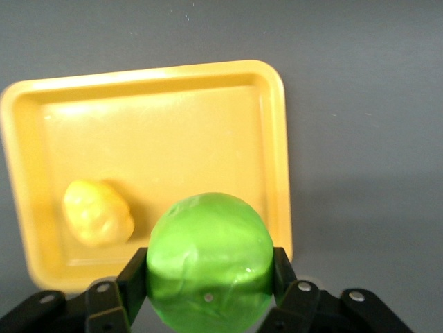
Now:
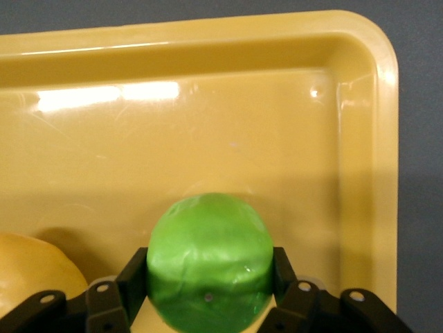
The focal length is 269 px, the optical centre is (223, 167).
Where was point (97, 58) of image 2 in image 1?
[127, 86]
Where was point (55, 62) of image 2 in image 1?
[105, 88]
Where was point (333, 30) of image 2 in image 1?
[251, 70]
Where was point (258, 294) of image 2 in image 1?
moved
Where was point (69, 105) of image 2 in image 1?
[109, 110]
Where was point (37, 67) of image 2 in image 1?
[94, 90]
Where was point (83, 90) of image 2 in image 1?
[117, 101]
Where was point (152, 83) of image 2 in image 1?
[156, 97]
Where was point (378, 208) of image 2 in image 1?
[278, 163]
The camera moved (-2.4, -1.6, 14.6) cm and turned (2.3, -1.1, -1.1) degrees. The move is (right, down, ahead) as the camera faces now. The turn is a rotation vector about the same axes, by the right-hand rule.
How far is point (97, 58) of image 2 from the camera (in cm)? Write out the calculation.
In image 1: (127, 86)
Lens distortion: small
With the camera's turn undone = (127, 86) rotated by (-2.3, 1.1, 1.1) degrees = (135, 96)
Shift in x = 135 - 97 = 38 px
Pixels from centre = 135 - 223 = -88 px
Depth = (focal length * move right - pixels from centre * move ahead) / shift = (269 * (-2.4) - (-88) * 14.6) / 38 = (-645.6 - (-1284.8)) / 38 = 639.2 / 38 = 16.8 cm
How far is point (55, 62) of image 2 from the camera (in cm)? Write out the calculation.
In image 1: (105, 88)
Lens distortion: small
With the camera's turn undone = (105, 88) rotated by (-2.3, 1.1, 1.1) degrees = (114, 98)
Shift in x = 114 - 55 = 59 px
Pixels from centre = 114 - 223 = -109 px
Depth = (focal length * move right - pixels from centre * move ahead) / shift = (269 * (-2.4) - (-109) * 14.6) / 59 = (-645.6 - (-1591.4)) / 59 = 945.8 / 59 = 16.0 cm
